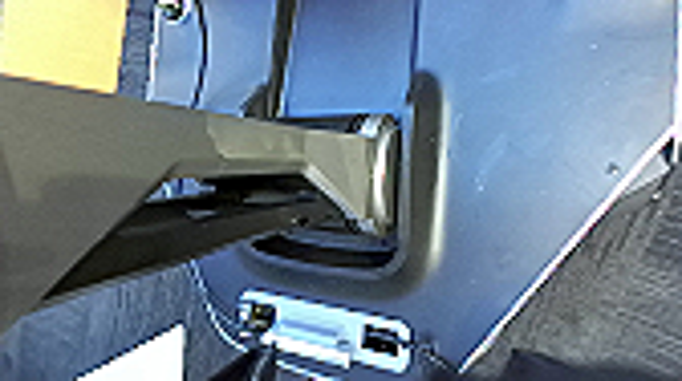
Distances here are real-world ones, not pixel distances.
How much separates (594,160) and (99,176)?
1.238ft

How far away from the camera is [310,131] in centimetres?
25.1

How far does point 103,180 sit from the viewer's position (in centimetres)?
12.3

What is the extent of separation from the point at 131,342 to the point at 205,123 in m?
1.137

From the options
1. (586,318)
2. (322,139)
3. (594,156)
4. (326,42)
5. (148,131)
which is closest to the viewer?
(148,131)

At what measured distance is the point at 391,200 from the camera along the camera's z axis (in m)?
0.354

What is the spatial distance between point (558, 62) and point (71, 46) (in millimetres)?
1176

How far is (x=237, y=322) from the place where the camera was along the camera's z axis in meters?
0.471

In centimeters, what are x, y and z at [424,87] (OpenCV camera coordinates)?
(9.9, -11.4, 37.8)

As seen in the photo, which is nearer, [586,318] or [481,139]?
[481,139]

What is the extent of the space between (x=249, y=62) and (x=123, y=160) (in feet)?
1.292

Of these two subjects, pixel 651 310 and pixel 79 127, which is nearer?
pixel 79 127

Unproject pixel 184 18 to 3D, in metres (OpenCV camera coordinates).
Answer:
(-0.219, -0.263, 0.528)

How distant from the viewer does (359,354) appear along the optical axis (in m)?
0.403

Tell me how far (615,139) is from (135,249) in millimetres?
381

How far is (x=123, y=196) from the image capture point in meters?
0.130

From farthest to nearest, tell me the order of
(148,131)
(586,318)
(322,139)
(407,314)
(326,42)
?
1. (586,318)
2. (326,42)
3. (407,314)
4. (322,139)
5. (148,131)

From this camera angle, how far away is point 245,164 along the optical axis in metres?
0.192

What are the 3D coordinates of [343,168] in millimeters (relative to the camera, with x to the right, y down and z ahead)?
(9, -21, 285)

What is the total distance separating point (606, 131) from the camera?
318 mm

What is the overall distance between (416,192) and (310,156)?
157 mm

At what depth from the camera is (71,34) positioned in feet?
3.165

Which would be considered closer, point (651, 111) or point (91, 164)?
point (91, 164)
